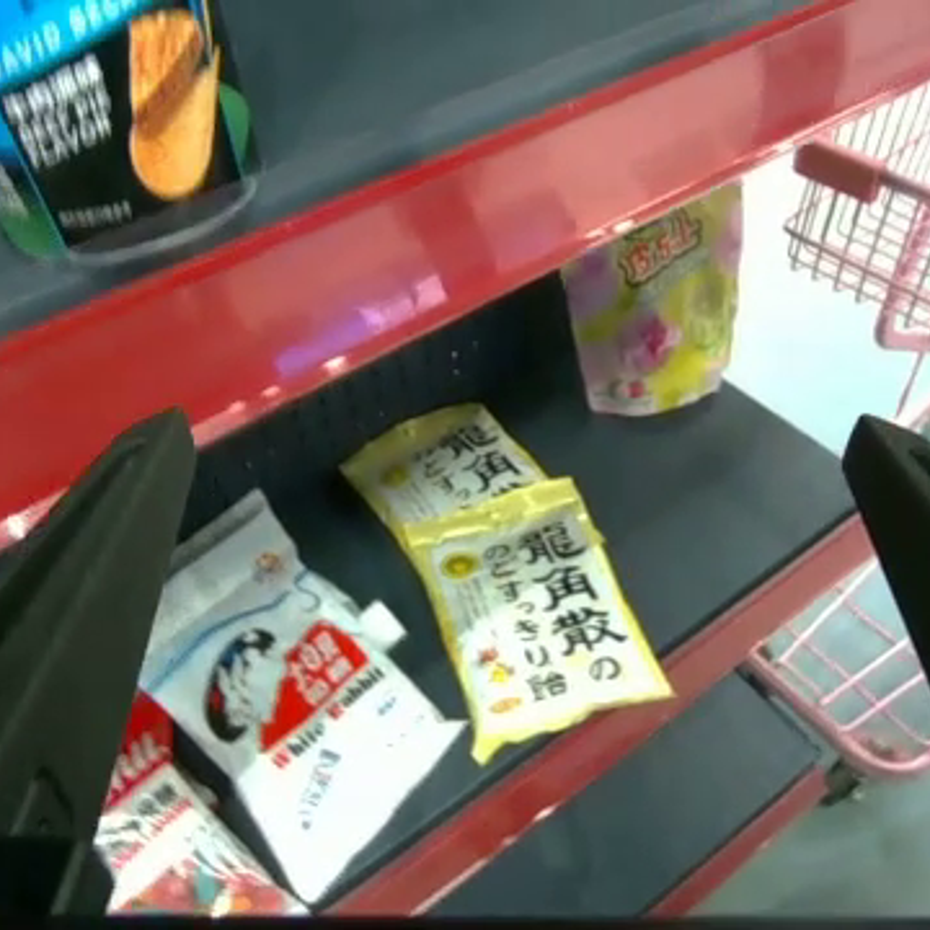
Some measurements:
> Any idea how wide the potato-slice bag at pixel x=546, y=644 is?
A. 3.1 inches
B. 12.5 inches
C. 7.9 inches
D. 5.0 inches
D
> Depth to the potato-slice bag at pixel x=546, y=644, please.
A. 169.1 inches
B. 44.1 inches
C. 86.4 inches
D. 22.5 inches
D
